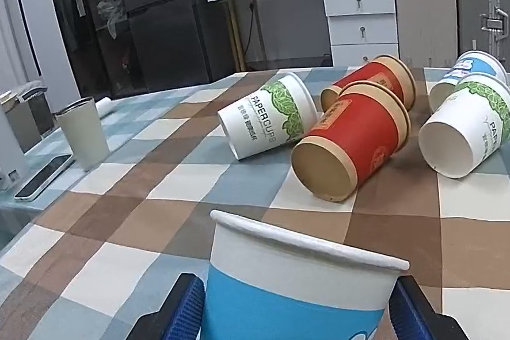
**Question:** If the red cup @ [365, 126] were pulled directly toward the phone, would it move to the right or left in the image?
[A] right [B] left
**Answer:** [B]

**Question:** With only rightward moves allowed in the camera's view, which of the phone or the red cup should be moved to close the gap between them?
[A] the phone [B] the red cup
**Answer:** [A]

